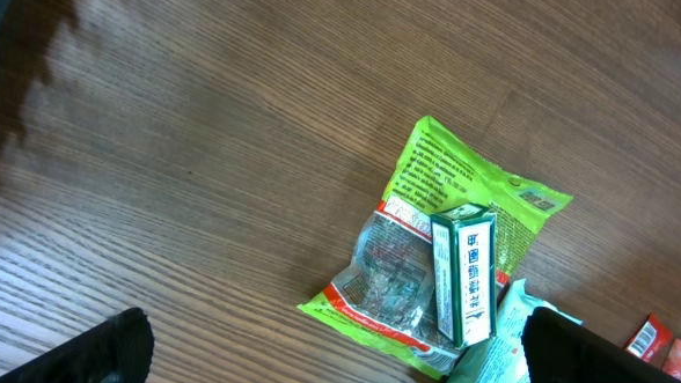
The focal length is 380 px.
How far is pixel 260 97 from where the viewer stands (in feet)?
0.813

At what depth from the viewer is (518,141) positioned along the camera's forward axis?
290 millimetres

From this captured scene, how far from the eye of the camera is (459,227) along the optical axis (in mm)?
236

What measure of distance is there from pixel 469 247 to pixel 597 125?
16.5 cm

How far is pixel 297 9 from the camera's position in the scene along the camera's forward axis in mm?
244

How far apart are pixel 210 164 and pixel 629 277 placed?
369 mm

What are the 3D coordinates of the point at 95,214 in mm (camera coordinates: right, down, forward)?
(-158, 15, 239)

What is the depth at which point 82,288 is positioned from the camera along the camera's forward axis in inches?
9.65

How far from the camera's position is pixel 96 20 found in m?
0.223

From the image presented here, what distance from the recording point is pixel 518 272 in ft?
1.016

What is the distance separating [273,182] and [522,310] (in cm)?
21.2

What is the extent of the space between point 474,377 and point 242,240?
0.664 ft

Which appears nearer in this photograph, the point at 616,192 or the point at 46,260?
the point at 46,260

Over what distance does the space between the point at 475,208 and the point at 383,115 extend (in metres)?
0.090

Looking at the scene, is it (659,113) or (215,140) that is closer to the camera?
(215,140)

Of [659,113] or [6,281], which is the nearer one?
[6,281]

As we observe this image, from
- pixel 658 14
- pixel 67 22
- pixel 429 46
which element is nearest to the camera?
pixel 67 22

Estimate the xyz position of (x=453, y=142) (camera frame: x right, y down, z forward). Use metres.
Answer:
(0.079, -0.034, 0.265)

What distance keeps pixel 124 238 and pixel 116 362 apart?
189 mm

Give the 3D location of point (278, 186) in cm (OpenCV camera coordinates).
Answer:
(-4.3, -0.3, 25.9)

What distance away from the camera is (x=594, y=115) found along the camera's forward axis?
0.300 meters

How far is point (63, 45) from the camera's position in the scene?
0.726ft

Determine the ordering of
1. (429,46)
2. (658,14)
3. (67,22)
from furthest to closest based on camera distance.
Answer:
(658,14)
(429,46)
(67,22)
